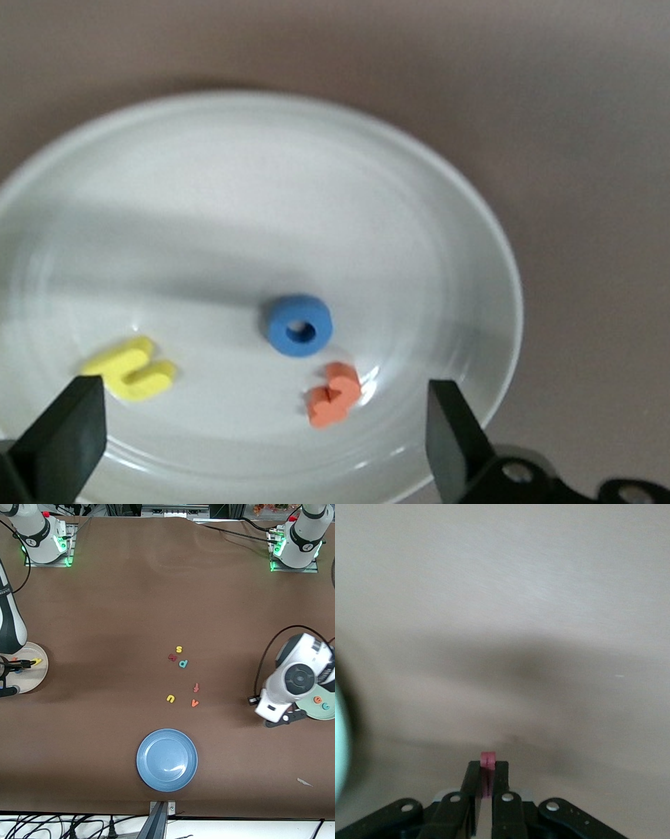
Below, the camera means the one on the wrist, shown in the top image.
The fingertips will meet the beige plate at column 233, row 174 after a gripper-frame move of 1.4 cm left, 6.2 cm up and 3.2 cm forward.
